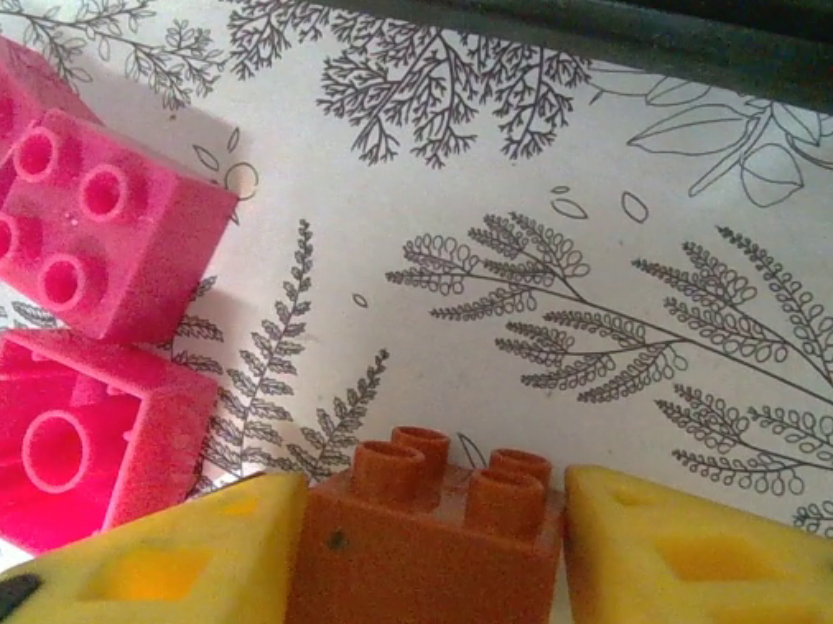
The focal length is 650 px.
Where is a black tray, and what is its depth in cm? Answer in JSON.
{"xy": [553, 12], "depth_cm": 7.8}
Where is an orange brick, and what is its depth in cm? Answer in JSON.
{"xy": [428, 522], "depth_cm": 7.8}
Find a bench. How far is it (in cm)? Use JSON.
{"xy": [685, 277], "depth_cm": 10.0}
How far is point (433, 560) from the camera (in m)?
0.077
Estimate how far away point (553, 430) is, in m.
0.104
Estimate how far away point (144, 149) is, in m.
0.119
